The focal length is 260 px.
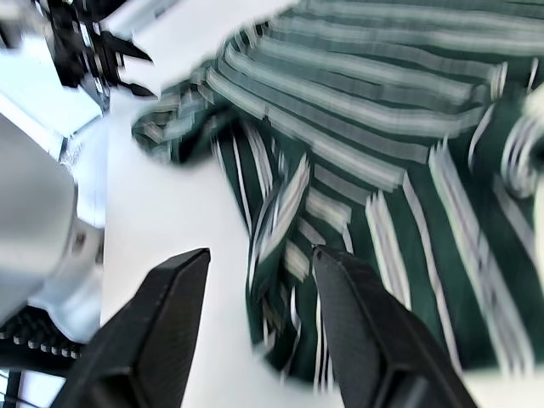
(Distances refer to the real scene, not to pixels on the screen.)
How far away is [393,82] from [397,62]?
0.088 feet

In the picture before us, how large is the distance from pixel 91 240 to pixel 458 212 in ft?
1.147

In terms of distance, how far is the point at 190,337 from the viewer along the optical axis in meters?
0.078

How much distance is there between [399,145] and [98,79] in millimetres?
396

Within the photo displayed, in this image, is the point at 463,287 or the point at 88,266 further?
the point at 88,266

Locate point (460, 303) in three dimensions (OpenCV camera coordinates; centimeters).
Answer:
(10.0, 4.3, 13.5)

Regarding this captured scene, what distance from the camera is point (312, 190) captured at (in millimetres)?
205

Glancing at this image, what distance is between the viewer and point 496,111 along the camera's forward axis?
163mm

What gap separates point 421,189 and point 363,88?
0.416ft

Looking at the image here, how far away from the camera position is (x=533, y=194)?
0.136 meters

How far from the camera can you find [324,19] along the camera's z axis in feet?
1.056

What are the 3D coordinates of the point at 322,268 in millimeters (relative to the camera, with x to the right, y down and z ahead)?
(19, 17, 91)

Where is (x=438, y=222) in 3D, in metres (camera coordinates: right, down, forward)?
(0.101, 0.000, 0.155)

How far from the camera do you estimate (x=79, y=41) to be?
32.8 cm

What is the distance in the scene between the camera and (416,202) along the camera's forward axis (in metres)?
0.166

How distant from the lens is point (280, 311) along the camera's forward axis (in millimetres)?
166

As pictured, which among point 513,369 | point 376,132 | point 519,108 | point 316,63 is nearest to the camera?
point 513,369

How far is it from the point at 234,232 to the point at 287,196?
0.059 m

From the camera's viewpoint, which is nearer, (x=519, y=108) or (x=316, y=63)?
(x=519, y=108)

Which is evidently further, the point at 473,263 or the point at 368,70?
the point at 368,70

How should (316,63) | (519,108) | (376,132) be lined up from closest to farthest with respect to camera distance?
(519,108)
(376,132)
(316,63)

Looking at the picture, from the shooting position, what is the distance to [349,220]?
0.600 ft

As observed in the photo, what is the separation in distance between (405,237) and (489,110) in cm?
10.4
